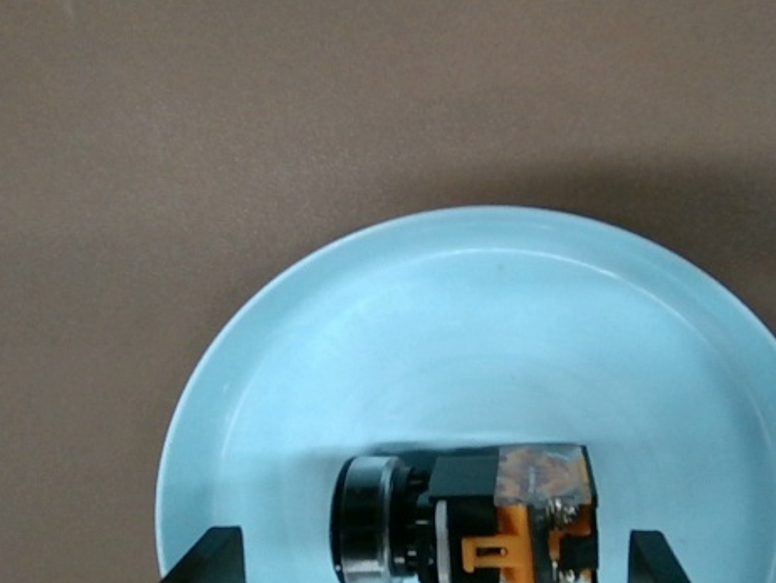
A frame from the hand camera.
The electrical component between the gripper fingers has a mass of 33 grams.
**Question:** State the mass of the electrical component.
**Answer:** The electrical component has a mass of 33 grams.

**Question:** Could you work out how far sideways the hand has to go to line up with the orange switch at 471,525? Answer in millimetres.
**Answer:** right 9

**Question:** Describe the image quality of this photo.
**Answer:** The photo is slightly soft and grainy, with dim, uneven lighting.

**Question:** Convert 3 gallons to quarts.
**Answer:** 12 quarts

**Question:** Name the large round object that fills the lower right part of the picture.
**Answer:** A light blue plate

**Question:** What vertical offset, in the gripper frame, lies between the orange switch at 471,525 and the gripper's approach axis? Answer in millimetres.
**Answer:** up 13

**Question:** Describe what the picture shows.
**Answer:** A black and orange electrical switch component lies on a light blue plate on a brown surface, with dark gripper fingertips on either side.

